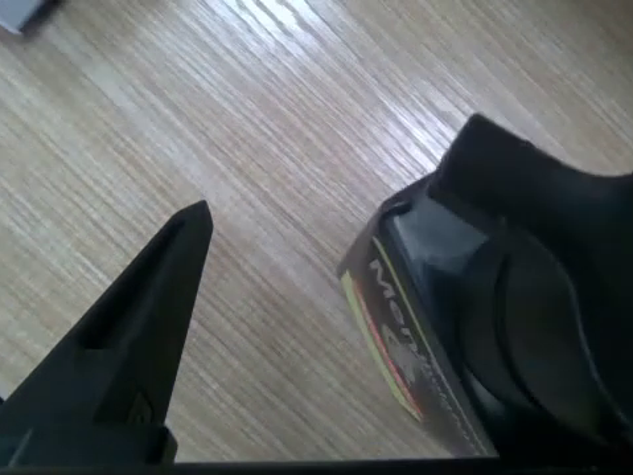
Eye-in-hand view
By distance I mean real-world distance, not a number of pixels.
[request] How far would I have to move to get from the spot at 407,68 to the spot at 471,61 in a straight line? Reply in plain English.
[reply] 2.6 cm or so.
[request] Depth of the spot at 64,445 from the viewer? Reply in plain English.
[reply] Close to 6.4 cm.
[request] how far away is the spot at 329,326 from the camera in this shot
Reply in plain English.
[reply] That's 17.9 cm.
[request] The spot at 471,61 is how far from the camera? Reply in plain English.
[reply] 17.0 cm from the camera.
[request] Along the viewing direction, how far away is the spot at 476,61? Reply in plain English.
[reply] The spot at 476,61 sits about 16.9 cm away.
[request] For the log: distance between the spot at 329,326 and the spot at 48,21? Reply in plain English.
[reply] About 16.6 cm.
[request] How far away does the spot at 48,21 sit from the point where this was shot? Reply in plain English.
[reply] Roughly 17.9 cm from the viewpoint.
